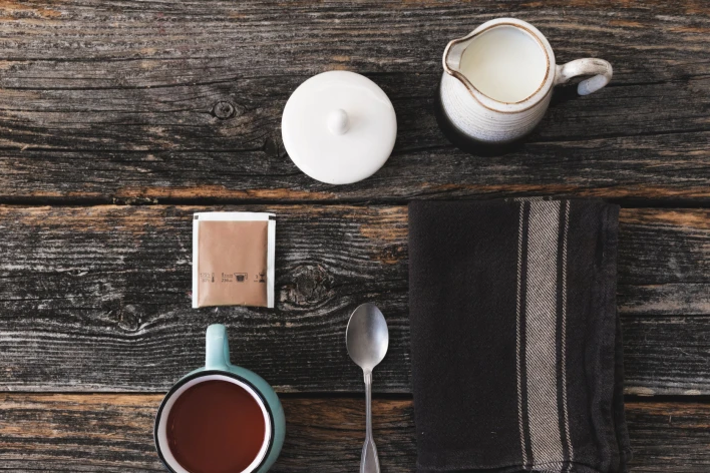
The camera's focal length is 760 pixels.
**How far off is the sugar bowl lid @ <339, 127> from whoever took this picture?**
The depth is 0.548 m.

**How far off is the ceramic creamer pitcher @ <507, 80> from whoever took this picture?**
The depth is 0.544 m.

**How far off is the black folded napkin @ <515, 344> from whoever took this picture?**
The depth is 0.567 m.

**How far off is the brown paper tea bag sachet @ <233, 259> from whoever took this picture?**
The depth is 0.594 m.

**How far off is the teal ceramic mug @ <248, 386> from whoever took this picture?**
The depth is 0.540 m.

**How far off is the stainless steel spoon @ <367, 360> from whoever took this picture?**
The depth is 0.593 m.

